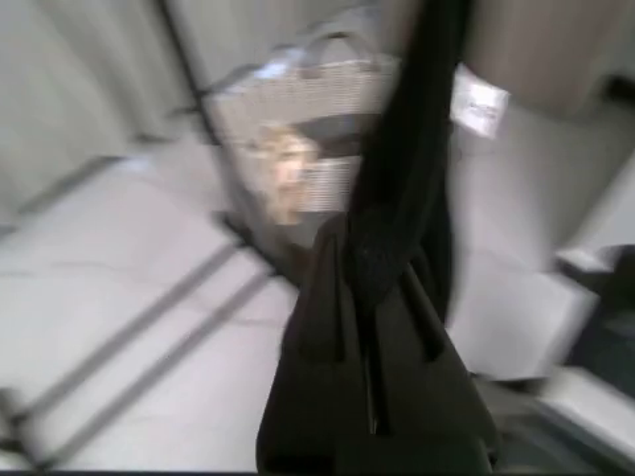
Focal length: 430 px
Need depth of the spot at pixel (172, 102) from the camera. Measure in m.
1.55 m
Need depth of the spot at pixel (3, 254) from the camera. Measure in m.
1.31 m
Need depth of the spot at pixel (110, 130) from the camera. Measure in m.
1.41 m
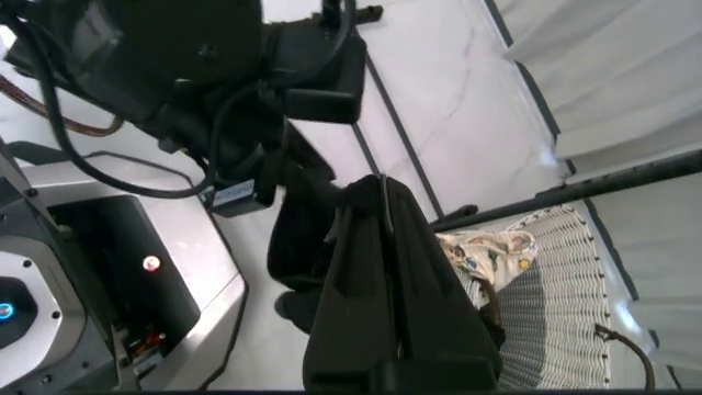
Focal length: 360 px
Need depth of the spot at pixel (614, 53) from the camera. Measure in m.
1.11 m
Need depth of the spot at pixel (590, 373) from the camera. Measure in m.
0.66 m
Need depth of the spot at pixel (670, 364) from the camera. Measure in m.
1.25 m
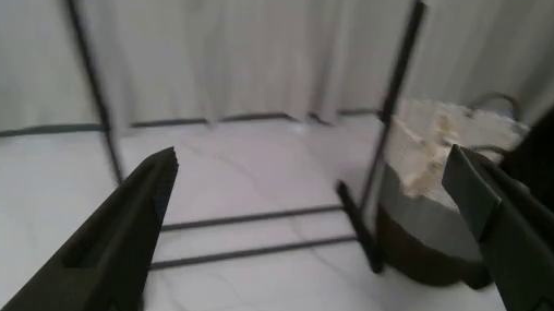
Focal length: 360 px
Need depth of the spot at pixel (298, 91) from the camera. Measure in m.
1.65 m
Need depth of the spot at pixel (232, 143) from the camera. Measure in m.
1.57 m
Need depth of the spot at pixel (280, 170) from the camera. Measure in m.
1.45 m
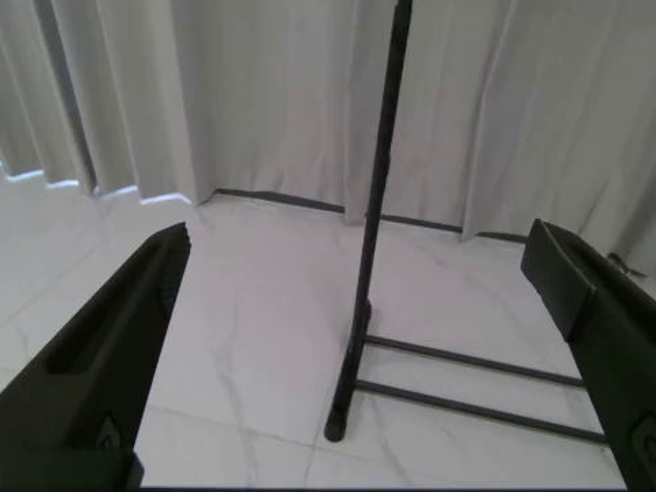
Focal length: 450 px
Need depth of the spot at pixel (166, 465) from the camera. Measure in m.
0.80 m
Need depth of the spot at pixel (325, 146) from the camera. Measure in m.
1.52 m
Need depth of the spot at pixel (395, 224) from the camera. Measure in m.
1.59 m
